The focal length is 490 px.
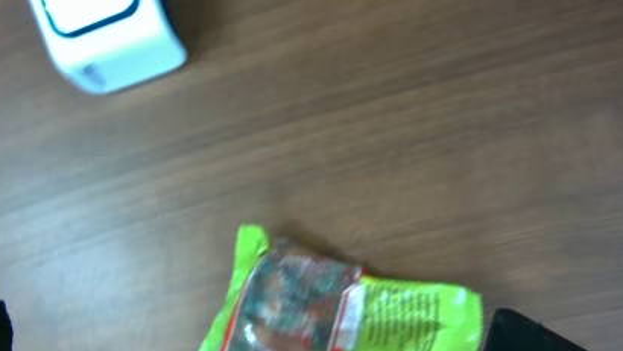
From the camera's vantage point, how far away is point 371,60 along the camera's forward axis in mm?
377

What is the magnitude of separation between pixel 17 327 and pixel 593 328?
42.4 centimetres

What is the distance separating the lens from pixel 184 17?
0.394 m

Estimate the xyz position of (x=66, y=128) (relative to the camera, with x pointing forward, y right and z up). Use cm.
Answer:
(39.6, -20.9, 4.0)

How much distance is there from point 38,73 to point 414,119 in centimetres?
31.8

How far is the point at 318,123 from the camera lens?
14.80 inches

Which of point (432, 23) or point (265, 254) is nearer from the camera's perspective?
point (265, 254)

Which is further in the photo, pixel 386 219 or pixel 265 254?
pixel 386 219

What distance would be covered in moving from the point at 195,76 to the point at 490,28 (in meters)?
0.225

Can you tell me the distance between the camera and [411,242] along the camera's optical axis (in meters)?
0.362

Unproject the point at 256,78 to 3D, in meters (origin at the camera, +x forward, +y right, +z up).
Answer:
(0.384, -0.045, 0.077)

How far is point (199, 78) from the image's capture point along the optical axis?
38.8 cm

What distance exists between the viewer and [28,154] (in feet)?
1.301

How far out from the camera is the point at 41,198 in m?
0.392

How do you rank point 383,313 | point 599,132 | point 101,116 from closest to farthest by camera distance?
1. point 383,313
2. point 599,132
3. point 101,116

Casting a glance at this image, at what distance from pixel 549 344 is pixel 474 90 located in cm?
30.8

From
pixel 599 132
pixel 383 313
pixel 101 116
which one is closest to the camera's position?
pixel 383 313

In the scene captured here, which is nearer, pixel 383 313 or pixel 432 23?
pixel 383 313

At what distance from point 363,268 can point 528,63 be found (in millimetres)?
186

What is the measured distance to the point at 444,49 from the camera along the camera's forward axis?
37.2cm

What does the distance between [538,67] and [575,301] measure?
159 millimetres

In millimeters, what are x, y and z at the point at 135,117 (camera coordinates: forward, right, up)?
(390, -145, 48)

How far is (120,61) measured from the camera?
0.350 m
